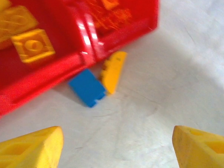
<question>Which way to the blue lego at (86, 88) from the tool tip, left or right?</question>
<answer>Left.</answer>
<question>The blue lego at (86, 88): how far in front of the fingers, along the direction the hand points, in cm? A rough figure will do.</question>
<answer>Approximately 9 cm.</answer>
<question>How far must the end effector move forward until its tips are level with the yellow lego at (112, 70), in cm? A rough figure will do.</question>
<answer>Approximately 11 cm.</answer>
